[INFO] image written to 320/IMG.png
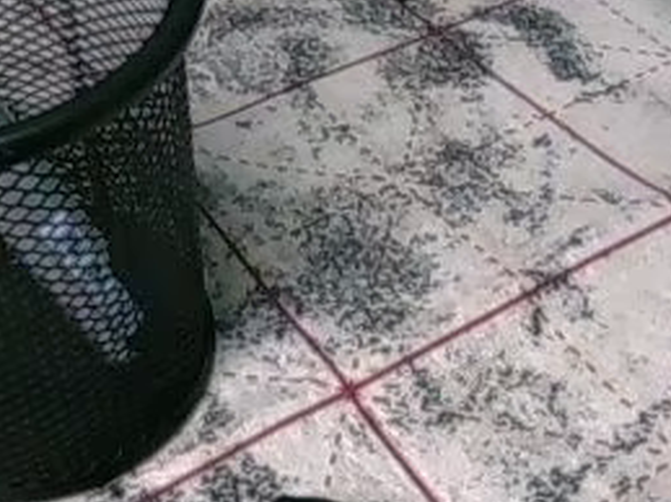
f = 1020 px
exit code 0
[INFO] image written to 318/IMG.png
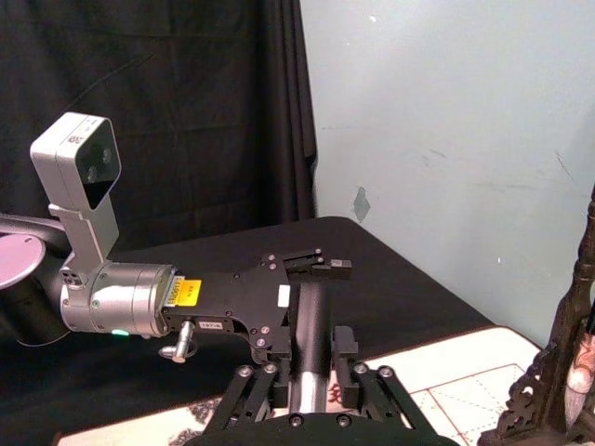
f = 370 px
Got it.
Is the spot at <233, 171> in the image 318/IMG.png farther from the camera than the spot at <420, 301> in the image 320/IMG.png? yes
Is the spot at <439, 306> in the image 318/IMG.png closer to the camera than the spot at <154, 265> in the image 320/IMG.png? no
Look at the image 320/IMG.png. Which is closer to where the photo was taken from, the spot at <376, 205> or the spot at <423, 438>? the spot at <423, 438>
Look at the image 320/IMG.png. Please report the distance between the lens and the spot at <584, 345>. 23.5 cm
